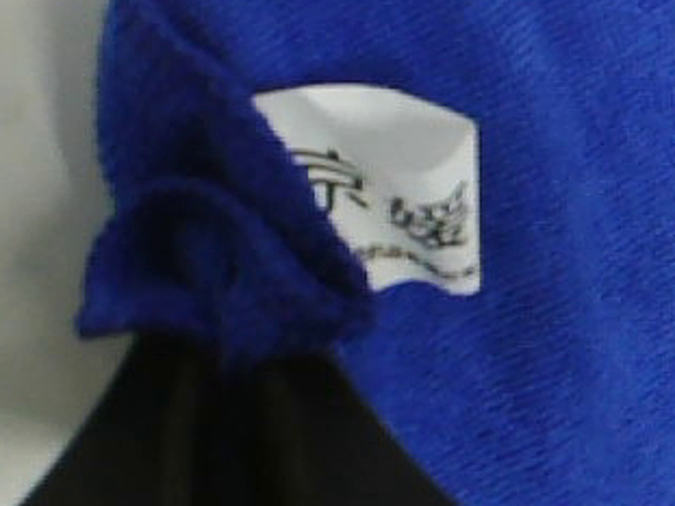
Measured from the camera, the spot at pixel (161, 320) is 11.0cm away.
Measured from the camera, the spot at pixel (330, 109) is 12.0cm away.
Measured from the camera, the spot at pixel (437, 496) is 8.4cm away.
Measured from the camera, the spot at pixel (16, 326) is 11.4cm away.
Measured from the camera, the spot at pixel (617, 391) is 14.0cm away.
